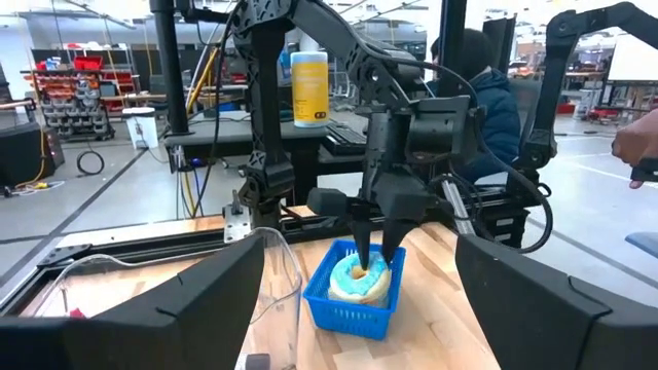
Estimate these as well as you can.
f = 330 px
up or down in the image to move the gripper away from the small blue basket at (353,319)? up
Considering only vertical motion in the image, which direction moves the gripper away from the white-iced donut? up
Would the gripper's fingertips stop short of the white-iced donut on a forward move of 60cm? nope
